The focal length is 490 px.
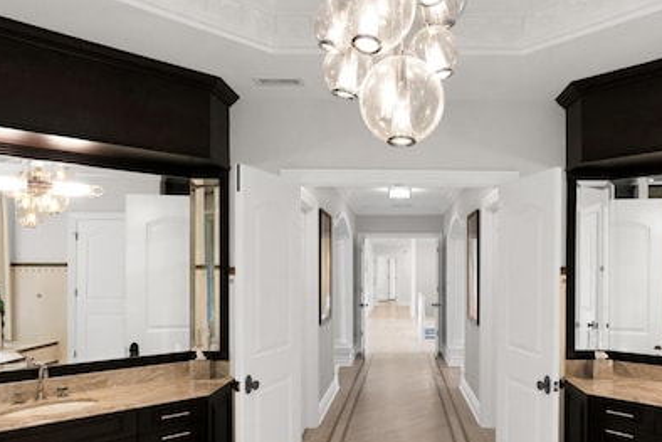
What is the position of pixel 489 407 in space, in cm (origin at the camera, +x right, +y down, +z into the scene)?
(160, 189, 463)

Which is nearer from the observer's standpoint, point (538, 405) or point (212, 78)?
point (538, 405)

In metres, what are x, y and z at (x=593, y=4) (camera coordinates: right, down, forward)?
(1.38, -1.13, 2.53)

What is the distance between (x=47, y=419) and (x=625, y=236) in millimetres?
3610

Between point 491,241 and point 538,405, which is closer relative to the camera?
point 538,405

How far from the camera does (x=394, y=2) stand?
134 centimetres

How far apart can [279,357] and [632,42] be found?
2819 mm

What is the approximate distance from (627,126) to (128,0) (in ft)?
9.35

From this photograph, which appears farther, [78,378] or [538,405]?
[78,378]

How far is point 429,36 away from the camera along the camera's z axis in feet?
5.46

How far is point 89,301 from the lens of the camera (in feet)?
11.1

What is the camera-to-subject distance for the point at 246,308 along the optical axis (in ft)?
9.62

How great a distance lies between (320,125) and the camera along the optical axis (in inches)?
144

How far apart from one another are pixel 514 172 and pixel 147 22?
239 centimetres

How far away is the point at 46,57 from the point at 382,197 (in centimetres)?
523

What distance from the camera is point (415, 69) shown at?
146cm

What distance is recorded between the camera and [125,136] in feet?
10.6

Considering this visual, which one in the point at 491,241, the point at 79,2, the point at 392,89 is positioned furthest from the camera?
the point at 491,241

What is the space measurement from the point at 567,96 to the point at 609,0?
33.3 inches

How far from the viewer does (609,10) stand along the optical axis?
2467 millimetres

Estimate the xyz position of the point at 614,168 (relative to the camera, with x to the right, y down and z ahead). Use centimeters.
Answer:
(195, -36, 318)

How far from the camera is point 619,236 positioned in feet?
10.4

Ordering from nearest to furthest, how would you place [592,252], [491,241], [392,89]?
[392,89] < [592,252] < [491,241]
